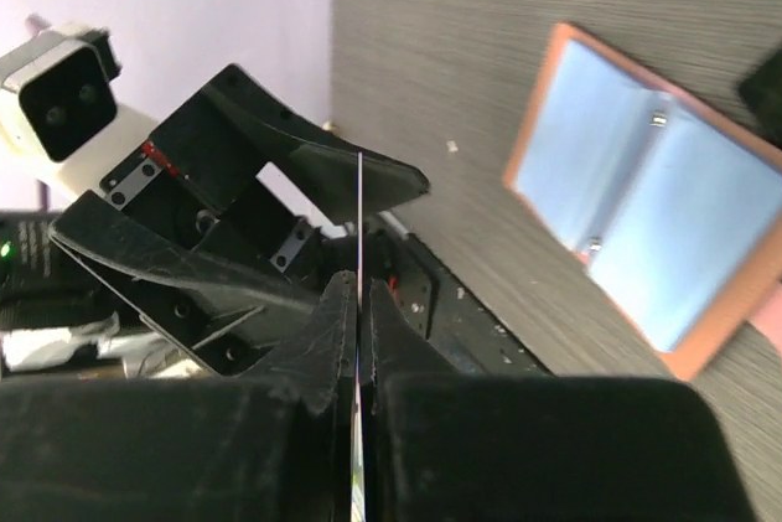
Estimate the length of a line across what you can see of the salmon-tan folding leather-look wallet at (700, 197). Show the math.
Real span ≈ 10.0 cm
Endpoints: (628, 318), (743, 127)
Span in pixels = √((743 - 628)² + (318 - 127)²) = 223 px
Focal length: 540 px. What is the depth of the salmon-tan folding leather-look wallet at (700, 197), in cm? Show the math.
Distance = focal length · real span / span in pixels = 540 · 10.0 / 223 = 24.2 cm
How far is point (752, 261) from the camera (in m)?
0.198
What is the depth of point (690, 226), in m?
0.220
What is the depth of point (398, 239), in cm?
51.6
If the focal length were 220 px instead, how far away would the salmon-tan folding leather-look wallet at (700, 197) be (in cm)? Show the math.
Distance = focal length · real span / span in pixels = 220 · 10.0 / 223 = 9.9 cm
